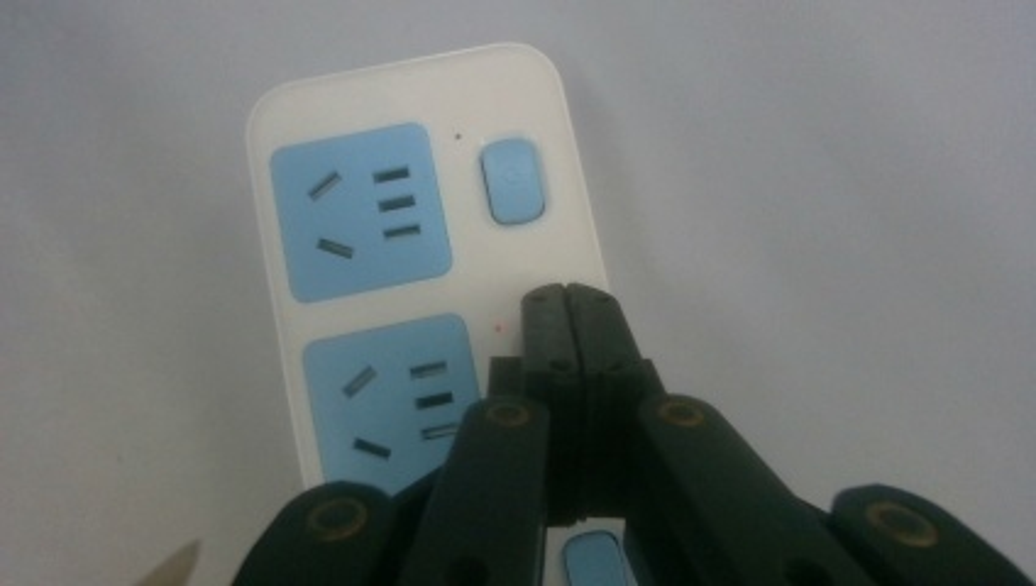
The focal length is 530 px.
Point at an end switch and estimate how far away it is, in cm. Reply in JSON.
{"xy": [514, 181], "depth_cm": 11.2}
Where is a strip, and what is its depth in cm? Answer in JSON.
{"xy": [367, 120], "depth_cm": 11.4}
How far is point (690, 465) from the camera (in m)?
0.061
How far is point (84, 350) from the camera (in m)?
0.136
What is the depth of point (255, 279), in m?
0.139
